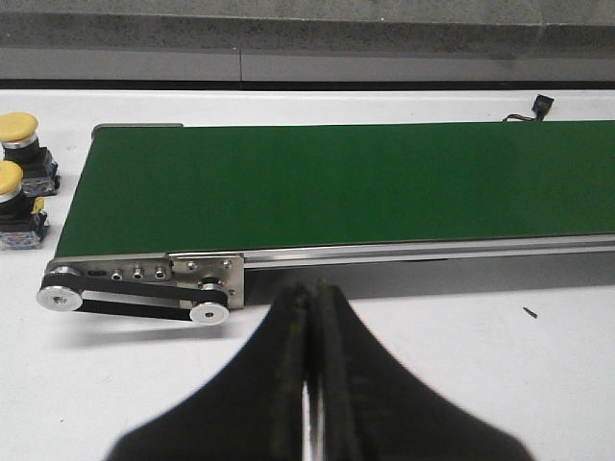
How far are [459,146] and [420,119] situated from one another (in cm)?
16.2

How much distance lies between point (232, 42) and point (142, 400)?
0.410 metres

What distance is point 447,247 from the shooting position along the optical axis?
365 mm

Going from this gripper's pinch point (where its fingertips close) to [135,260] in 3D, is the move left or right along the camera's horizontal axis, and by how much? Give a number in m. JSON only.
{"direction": "left", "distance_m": 0.119}

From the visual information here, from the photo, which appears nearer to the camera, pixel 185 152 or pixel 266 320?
pixel 266 320

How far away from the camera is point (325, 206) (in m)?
0.381

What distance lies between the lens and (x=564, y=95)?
66.8 centimetres

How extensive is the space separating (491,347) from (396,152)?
0.185 metres

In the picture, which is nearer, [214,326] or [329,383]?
[329,383]

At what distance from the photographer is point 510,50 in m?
0.622

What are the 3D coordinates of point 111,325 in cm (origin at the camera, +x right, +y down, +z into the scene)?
(-15.3, 8.9, 37.0)

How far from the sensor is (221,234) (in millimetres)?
351

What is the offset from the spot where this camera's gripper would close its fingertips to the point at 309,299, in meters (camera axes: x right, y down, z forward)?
(0.001, -0.014, -0.014)

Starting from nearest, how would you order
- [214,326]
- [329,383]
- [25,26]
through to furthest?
[329,383] → [214,326] → [25,26]

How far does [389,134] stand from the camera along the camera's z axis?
45.7cm

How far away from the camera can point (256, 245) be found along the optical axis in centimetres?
34.6

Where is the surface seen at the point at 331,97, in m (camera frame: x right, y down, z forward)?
(0.029, -0.149, 0.623)

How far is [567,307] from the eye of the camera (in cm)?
41.7

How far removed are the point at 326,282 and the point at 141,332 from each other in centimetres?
15.6

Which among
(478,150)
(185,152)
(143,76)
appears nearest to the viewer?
(185,152)

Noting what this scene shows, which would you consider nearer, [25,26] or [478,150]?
[478,150]

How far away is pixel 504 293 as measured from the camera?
42.3cm

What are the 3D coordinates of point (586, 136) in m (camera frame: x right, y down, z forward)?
(0.278, -0.074, 0.478)

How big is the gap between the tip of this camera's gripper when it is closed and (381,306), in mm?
298

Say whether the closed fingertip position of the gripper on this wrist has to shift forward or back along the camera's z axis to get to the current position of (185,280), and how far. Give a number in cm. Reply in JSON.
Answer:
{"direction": "forward", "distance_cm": 23.4}

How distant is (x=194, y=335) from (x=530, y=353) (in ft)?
0.878

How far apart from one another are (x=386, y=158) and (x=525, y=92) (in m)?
0.349
